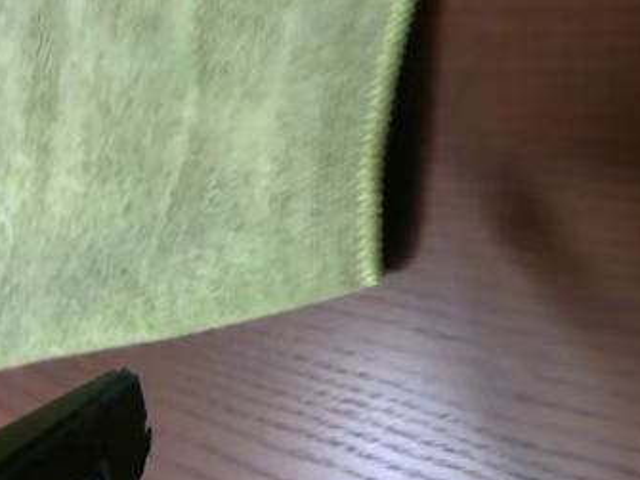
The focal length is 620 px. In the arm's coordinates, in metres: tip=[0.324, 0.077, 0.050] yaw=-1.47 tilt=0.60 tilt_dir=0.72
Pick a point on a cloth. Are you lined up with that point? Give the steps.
Cloth: pixel (107, 27)
Going straight down, the gripper lands at: (507, 353)
Offset right in the image: about -0.132 m
Offset up in the image: about 0.096 m
Image right, in the arm's axes = (cos(yaw), sin(yaw)) = (cos(-1.47), sin(-1.47)) = (0.101, -0.995)
Image up, in the arm's axes = (-sin(yaw), cos(yaw)) = (0.995, 0.101)
Move = offset right * image right + offset up * image up = -0.132 * (0.101, -0.995) + 0.096 * (0.995, 0.101) = (0.082, 0.141) m
Target = tip + move = (0.324, 0.077) + (0.082, 0.141) = (0.406, 0.218) m
Length of the move = sqrt(0.082^2 + 0.141^2) = 0.163 m
Lined up (within 0.02 m)? 0.163 >= 0.02, so no
